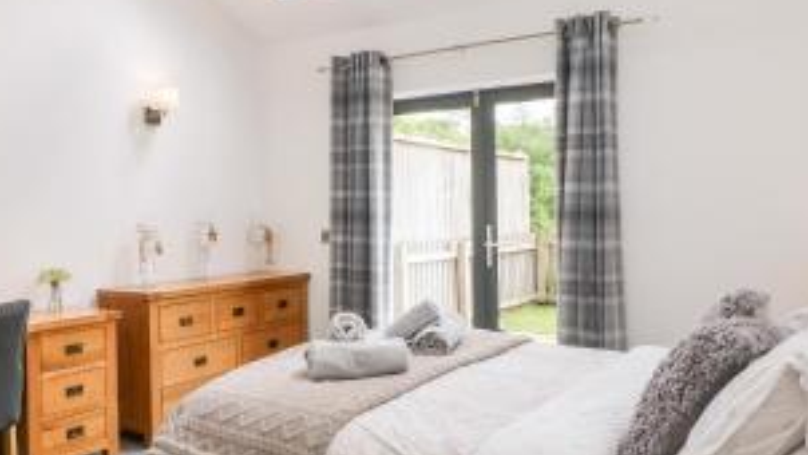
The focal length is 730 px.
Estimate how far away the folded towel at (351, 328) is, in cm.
294.5
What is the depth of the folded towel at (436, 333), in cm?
296.3
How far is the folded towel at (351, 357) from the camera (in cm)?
250.3
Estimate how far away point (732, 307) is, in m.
2.491
